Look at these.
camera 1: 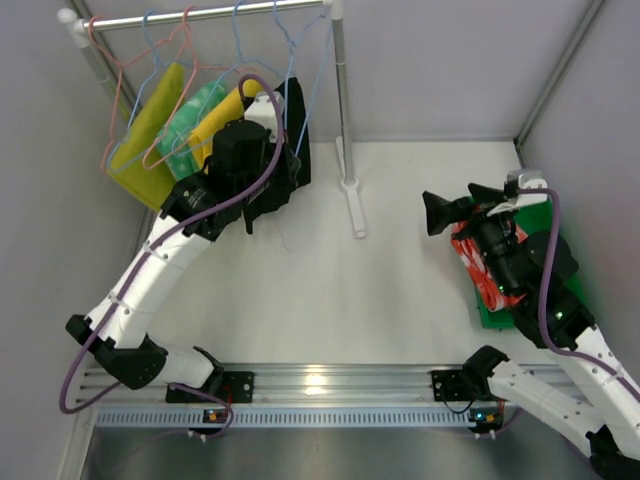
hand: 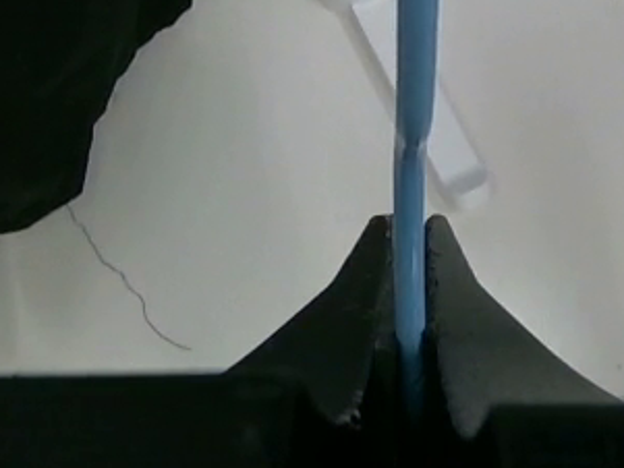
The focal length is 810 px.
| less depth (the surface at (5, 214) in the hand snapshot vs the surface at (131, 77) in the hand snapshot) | the surface at (5, 214) in the hand snapshot |
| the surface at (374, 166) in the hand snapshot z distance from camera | 540 mm |
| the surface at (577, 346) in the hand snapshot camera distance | 531 mm |
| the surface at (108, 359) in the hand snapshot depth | 505 mm |
